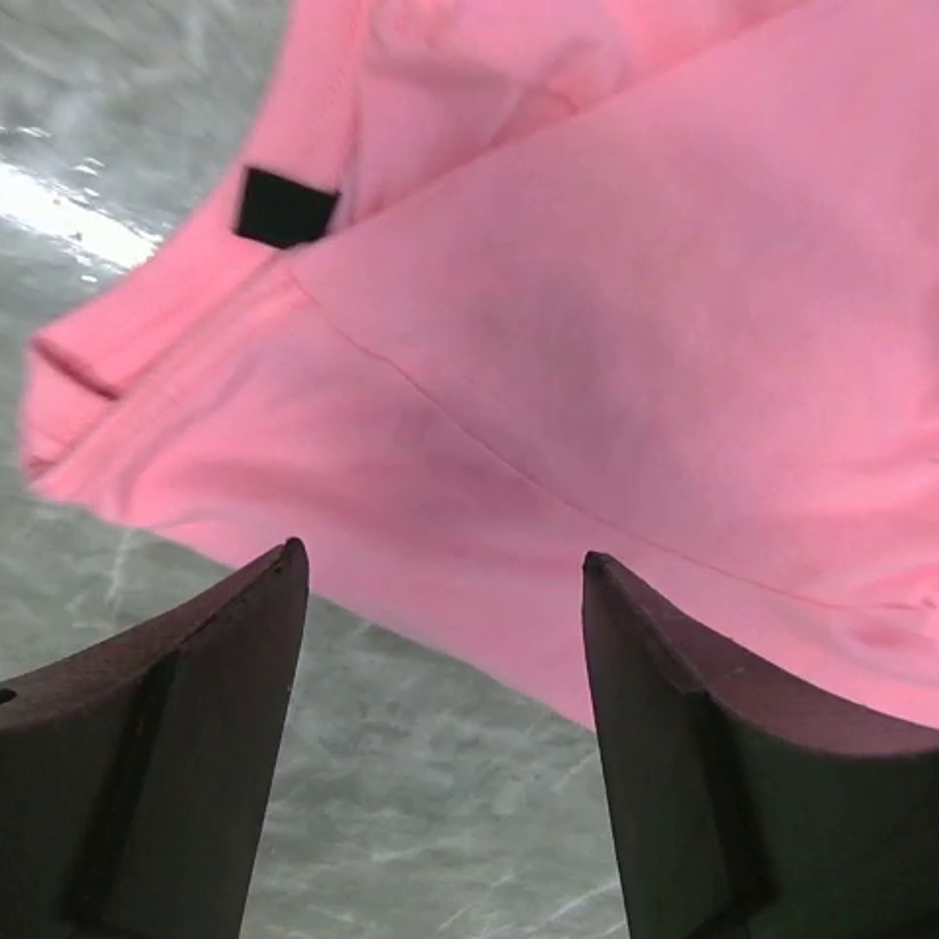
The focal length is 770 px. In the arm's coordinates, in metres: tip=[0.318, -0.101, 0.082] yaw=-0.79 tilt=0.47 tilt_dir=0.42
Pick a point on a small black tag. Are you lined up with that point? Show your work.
Small black tag: pixel (286, 214)
Going straight down, the gripper lands at: (409, 433)
Error right in the image ≈ -0.028 m
Error up in the image ≈ 0.059 m
Image right, in the arm's axes = (cos(yaw), sin(yaw)) = (cos(-0.79), sin(-0.79)) = (0.704, -0.710)
Image up, in the arm's axes = (-sin(yaw), cos(yaw)) = (0.710, 0.704)
Move = error right * image right + error up * image up = -0.028 * (0.704, -0.710) + 0.059 * (0.710, 0.704) = (0.022, 0.061) m
Goal = tip + move = (0.318, -0.101) + (0.022, 0.061) = (0.340, -0.040) m
Length of the move = sqrt(0.022^2 + 0.061^2) = 0.065 m
Lined up (within 0.02 m)? 0.065 >= 0.02, so no
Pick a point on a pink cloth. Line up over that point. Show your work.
Pink cloth: pixel (707, 292)
Going straight down, the gripper lands at: (409, 433)
Error right in the image ≈ 0.078 m
Error up in the image ≈ 0.038 m
Image right, in the arm's axes = (cos(yaw), sin(yaw)) = (cos(-0.79), sin(-0.79)) = (0.704, -0.710)
Image up, in the arm's axes = (-sin(yaw), cos(yaw)) = (0.710, 0.704)
Move = error right * image right + error up * image up = 0.078 * (0.704, -0.710) + 0.038 * (0.710, 0.704) = (0.082, -0.029) m
Goal = tip + move = (0.318, -0.101) + (0.082, -0.029) = (0.400, -0.130) m
Length of the move = sqrt(0.082^2 + (-0.029)^2) = 0.087 m
Already lined up (within 0.02 m)? 0.087 >= 0.02, so no
